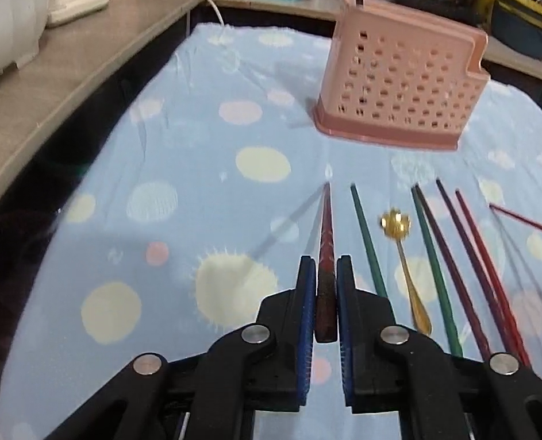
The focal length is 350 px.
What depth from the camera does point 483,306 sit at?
0.252 meters

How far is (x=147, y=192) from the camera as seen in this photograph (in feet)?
0.991

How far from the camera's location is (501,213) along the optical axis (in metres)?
0.324

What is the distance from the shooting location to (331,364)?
22.2cm

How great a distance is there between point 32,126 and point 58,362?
8.54 inches

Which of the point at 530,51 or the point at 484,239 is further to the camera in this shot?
the point at 530,51

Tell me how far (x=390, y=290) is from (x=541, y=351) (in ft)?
0.494

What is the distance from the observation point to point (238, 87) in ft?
1.387

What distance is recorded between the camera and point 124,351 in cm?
21.3

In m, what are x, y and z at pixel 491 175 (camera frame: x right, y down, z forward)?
(0.264, -0.048, 0.364)

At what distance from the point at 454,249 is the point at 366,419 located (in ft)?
0.578

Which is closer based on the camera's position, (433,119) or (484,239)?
(484,239)

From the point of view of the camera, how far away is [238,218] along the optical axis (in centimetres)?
29.5

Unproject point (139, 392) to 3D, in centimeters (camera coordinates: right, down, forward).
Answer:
(-2.7, 3.4, 6.1)

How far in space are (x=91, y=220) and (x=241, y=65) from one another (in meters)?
0.305

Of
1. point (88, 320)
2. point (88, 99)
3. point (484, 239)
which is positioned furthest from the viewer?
point (88, 99)

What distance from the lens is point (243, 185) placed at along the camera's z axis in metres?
0.318
